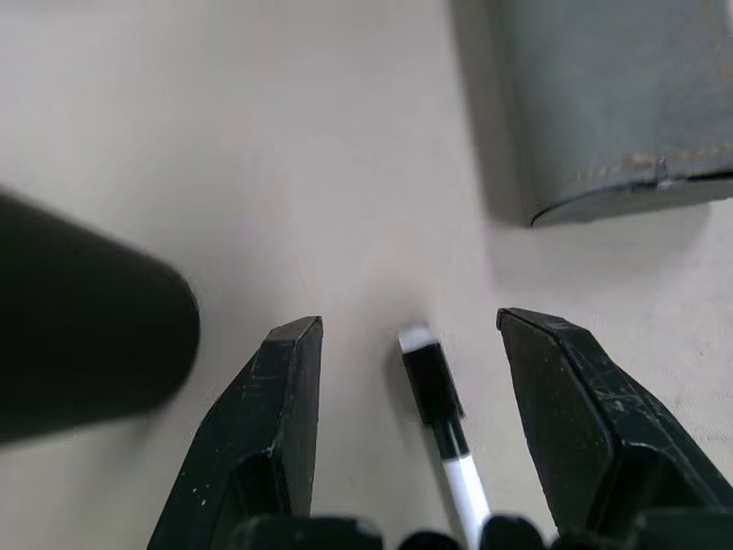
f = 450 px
Input: Checking: how far is point <380, 177> from my camera right now (centimeters)?
Output: approximately 16.8 cm
Input: Find out if point <519, 378> is farther than 4 cm from the camera
(yes/no)
Output: yes
Input: Based on this photo, what's the distance between point <706, 142> and point <380, 177> (centimeters)?
Output: approximately 9.8 cm
Input: How much distance separates the camera from point <355, 224> (centimeters)?
Output: approximately 16.7 cm
Input: What's the z-distance of point <706, 142> from the camera (centimeters)?
Output: approximately 11.2 cm
